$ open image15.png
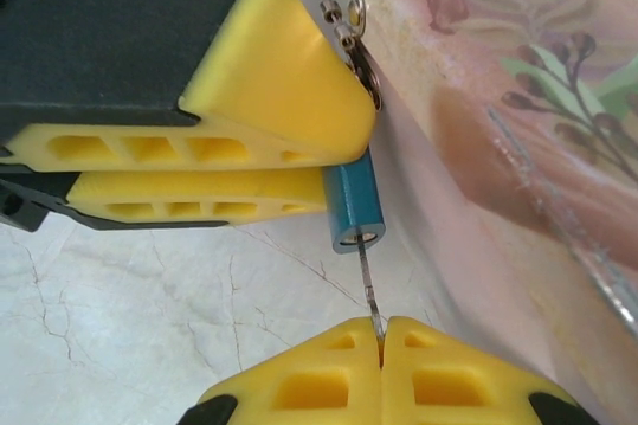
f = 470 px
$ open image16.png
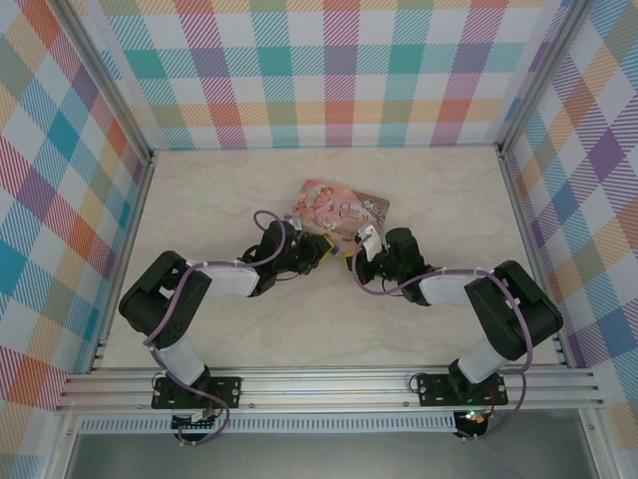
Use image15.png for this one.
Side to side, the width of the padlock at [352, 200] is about 0.011 metres.
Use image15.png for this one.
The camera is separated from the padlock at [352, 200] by 0.094 metres.
